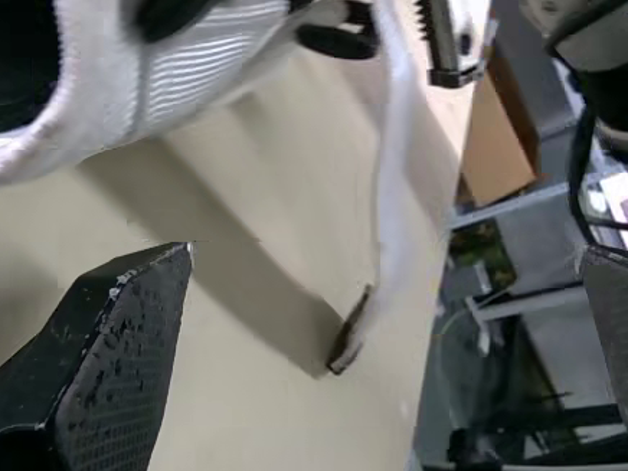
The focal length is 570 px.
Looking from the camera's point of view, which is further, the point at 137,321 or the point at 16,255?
the point at 16,255

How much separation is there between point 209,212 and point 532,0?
17.2 centimetres

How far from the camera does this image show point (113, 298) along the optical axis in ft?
0.231

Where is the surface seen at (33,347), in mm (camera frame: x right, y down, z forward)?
(-32, 13, 65)

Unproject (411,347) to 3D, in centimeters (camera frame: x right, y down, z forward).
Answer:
(3.7, 4.3, 21.9)

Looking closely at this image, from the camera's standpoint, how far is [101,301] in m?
0.070

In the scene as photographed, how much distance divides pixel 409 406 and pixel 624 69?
0.545 ft

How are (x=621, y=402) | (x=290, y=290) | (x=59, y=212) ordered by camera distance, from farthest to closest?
(x=290, y=290) > (x=59, y=212) > (x=621, y=402)

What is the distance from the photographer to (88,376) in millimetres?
63

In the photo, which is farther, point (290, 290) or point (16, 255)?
point (290, 290)

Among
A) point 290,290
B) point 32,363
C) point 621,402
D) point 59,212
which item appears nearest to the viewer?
point 32,363

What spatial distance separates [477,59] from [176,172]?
9.1 centimetres

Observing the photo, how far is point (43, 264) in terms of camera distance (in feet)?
0.381

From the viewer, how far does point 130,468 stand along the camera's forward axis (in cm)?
7.5

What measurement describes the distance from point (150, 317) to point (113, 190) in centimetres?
6.2

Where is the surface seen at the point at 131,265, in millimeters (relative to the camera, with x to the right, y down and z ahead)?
(-26, 4, 82)

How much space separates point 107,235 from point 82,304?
0.210ft

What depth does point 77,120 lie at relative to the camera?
2.77 inches

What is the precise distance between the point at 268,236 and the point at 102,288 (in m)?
0.105

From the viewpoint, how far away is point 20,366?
0.207 ft

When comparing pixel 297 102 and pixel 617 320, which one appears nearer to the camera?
pixel 617 320

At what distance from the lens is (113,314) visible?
0.227 feet

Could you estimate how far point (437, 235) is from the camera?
272mm
